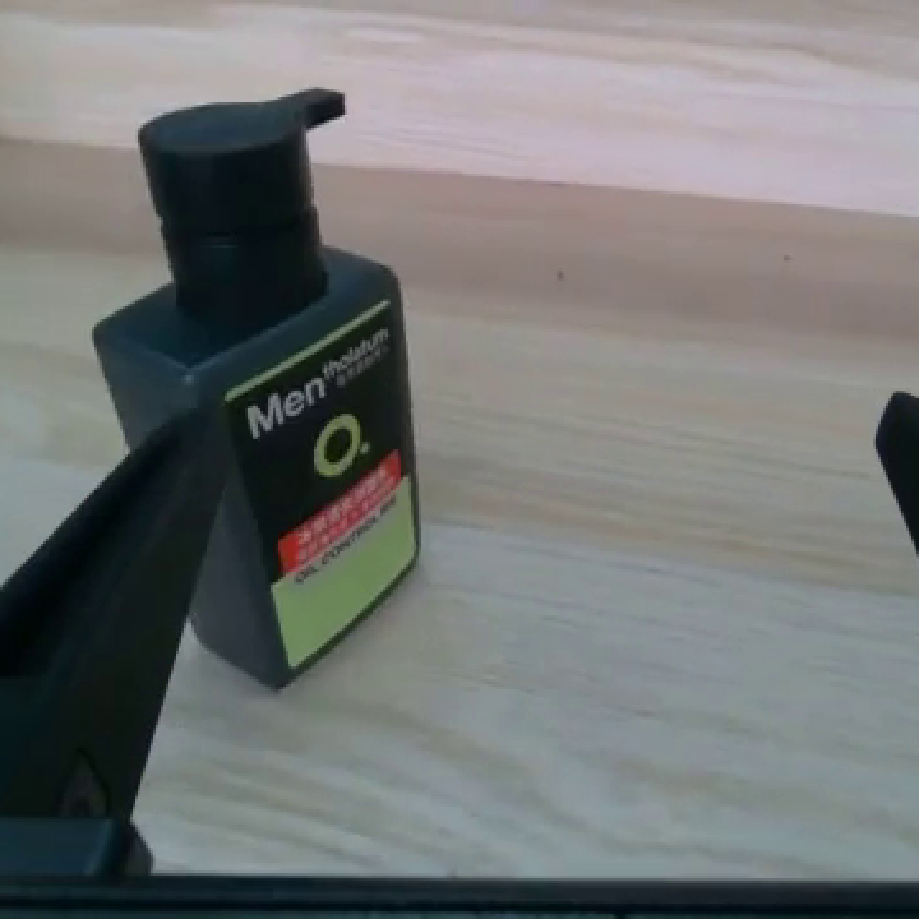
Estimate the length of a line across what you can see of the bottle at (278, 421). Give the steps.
True size ≈ 13.5 cm
Opposite edges: (186, 111), (341, 634)
Apparent size = √((341 − 186)² + (634 − 111)²) = 545 px
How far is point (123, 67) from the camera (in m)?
0.512
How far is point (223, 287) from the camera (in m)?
0.168
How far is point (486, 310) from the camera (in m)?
0.383
